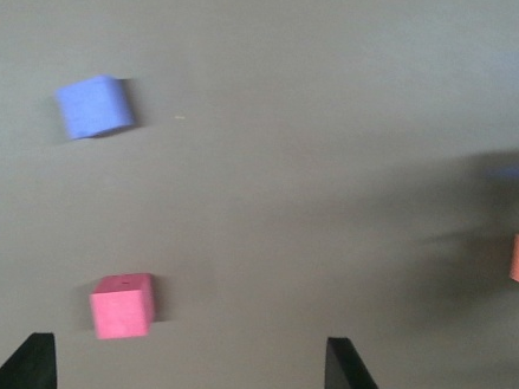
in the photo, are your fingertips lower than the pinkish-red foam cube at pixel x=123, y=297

yes

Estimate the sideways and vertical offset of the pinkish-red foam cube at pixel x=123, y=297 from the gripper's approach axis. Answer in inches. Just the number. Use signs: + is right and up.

[-4.2, -3.9]

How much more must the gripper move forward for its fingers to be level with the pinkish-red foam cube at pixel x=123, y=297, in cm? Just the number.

37.6

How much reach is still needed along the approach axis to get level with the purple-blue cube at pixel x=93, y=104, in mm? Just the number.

360

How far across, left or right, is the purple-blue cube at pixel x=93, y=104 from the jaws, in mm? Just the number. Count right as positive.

-131

